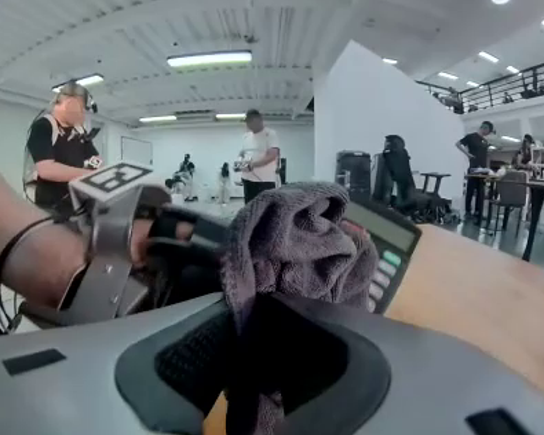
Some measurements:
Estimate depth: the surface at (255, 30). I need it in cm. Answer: ~205.1 cm
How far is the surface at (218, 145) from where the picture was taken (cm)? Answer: ~506.6 cm
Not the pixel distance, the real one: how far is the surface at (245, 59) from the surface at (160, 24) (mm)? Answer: ~1218 mm
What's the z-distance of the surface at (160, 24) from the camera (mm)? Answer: ~1682 mm
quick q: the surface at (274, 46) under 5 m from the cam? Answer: Yes
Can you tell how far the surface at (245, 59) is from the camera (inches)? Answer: ~91.2 in
